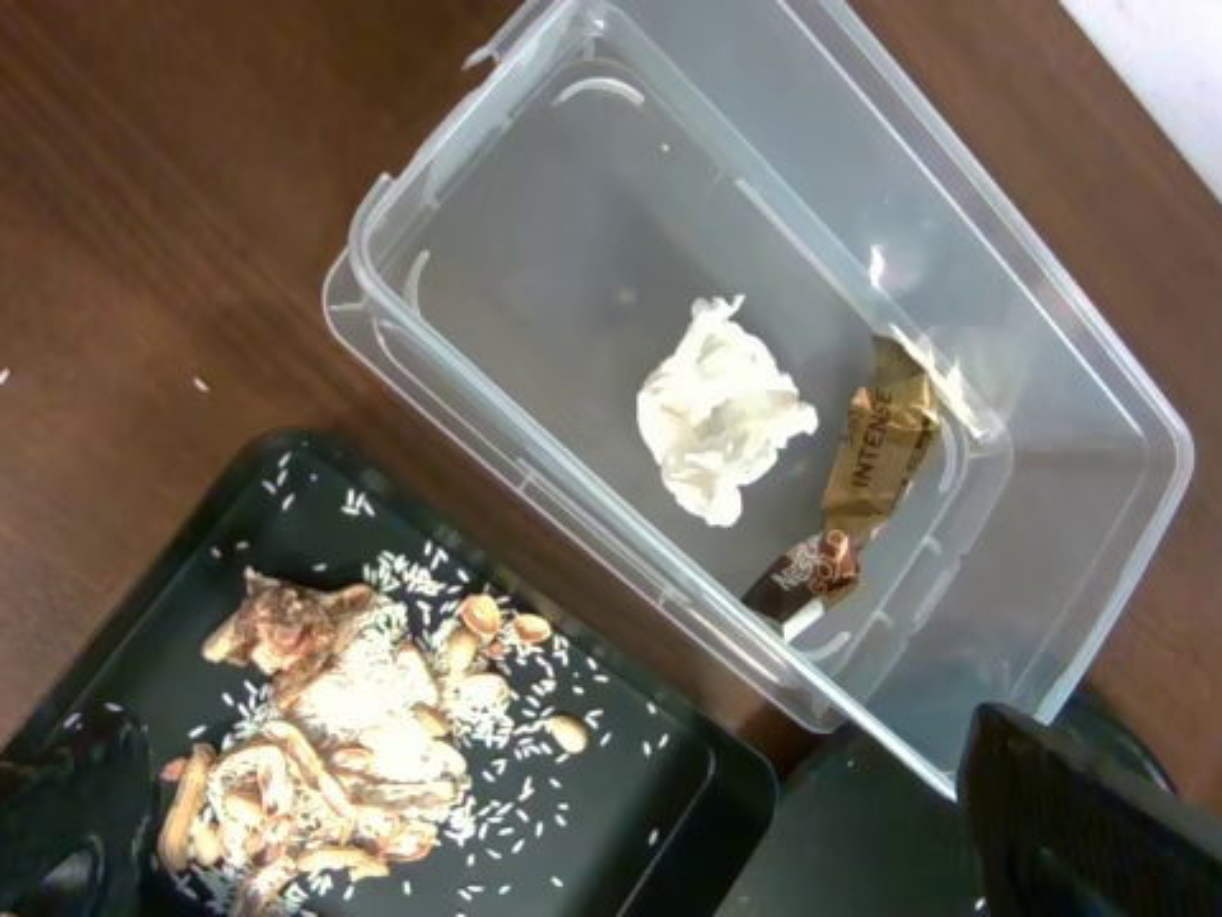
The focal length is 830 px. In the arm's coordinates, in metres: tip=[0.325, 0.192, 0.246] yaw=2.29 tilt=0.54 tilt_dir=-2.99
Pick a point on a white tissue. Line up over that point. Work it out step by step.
White tissue: at (724, 411)
Spot straight below the gripper: (368, 537)
Error right in the picture ~ 0.142 m
Error up in the picture ~ 0.053 m
Picture right, in the arm's axes = (cos(yaw), sin(yaw)) = (cos(2.29), sin(2.29)) = (-0.659, 0.752)
Picture up, in the arm's axes = (-sin(yaw), cos(yaw)) = (-0.752, -0.659)
Move = error right * picture right + error up * picture up = 0.142 * (-0.659, 0.752) + 0.053 * (-0.752, -0.659) = (-0.133, 0.072) m
Goal = tip + move = (0.325, 0.192) + (-0.133, 0.072) = (0.192, 0.264) m
Distance to move = sqrt((-0.133)**2 + 0.072**2) = 0.151 m
Lined up to begin with (within 0.02 m)? 0.151 >= 0.02, so no
